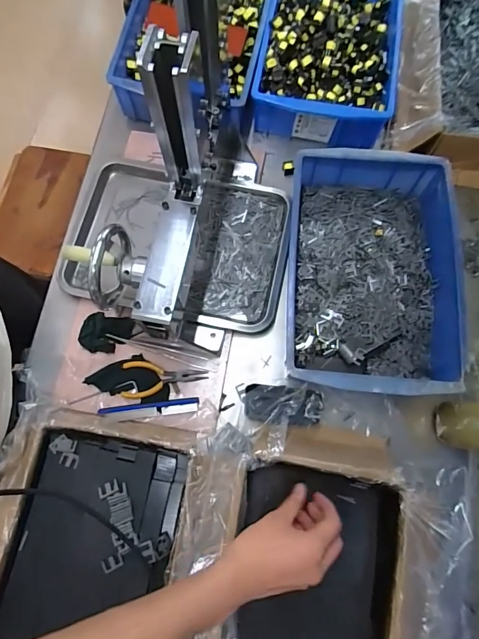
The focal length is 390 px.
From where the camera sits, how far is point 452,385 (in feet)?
1.615

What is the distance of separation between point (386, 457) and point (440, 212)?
38.4 centimetres

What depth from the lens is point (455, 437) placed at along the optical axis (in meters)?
0.518

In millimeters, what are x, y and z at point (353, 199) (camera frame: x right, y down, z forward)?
(188, -197, 635)

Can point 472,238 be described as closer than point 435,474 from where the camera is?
No

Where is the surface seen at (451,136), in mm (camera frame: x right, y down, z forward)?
(347, -298, 630)

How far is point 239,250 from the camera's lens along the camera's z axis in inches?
24.93

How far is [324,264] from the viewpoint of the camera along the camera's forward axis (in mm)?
587

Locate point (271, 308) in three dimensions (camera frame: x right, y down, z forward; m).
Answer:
(0.050, -0.017, 0.598)

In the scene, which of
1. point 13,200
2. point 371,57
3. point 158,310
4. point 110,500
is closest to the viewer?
point 158,310

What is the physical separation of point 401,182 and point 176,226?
1.307 feet

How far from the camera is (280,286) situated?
1.980ft

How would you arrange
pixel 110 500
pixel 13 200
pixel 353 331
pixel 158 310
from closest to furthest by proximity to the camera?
pixel 158 310
pixel 110 500
pixel 353 331
pixel 13 200

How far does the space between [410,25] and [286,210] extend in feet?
1.566

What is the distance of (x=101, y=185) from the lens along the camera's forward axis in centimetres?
68.0

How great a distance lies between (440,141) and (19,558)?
2.848ft

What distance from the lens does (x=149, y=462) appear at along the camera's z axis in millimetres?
500

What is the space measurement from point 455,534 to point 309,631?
0.237m

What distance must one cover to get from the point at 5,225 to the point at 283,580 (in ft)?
2.912

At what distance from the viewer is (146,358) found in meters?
0.583

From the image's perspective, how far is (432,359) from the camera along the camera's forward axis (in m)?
0.576

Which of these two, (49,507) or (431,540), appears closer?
(431,540)

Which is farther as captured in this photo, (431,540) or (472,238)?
(472,238)
